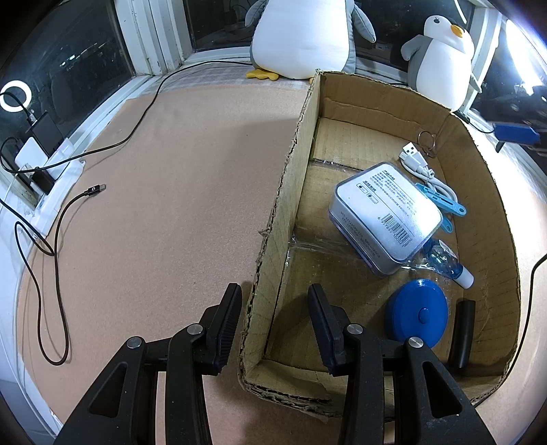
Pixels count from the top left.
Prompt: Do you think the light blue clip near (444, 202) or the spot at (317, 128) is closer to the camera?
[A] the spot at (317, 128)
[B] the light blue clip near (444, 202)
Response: B

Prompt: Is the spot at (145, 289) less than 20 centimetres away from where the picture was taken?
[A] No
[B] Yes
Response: B

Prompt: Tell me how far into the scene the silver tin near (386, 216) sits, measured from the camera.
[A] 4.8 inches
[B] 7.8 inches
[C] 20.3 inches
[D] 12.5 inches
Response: A

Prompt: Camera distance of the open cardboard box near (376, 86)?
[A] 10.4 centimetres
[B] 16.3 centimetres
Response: B

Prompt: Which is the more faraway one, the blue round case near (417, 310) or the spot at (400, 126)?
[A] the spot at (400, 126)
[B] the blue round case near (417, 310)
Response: A

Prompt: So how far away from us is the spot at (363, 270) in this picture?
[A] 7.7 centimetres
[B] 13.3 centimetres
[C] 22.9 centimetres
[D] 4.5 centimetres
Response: B

